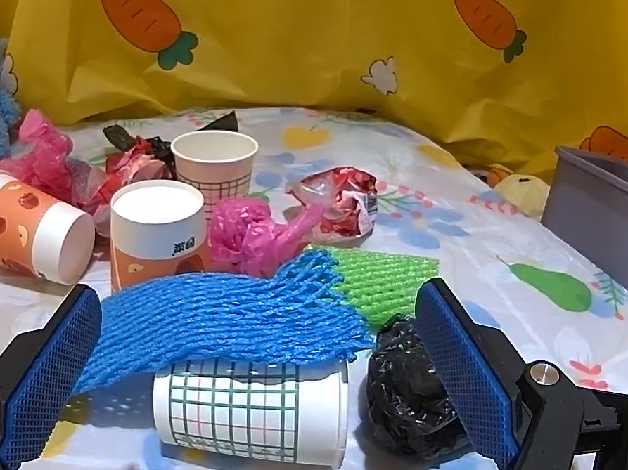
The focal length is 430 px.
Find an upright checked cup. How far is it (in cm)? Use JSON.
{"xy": [215, 166], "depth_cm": 30.8}
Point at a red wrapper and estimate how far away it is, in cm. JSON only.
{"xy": [338, 198], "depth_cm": 35.6}
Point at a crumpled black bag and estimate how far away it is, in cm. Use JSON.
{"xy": [408, 395], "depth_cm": 15.7}
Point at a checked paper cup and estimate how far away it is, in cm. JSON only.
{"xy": [250, 412], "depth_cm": 14.7}
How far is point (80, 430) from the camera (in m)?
0.173
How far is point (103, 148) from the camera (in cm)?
49.8
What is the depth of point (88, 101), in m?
0.525
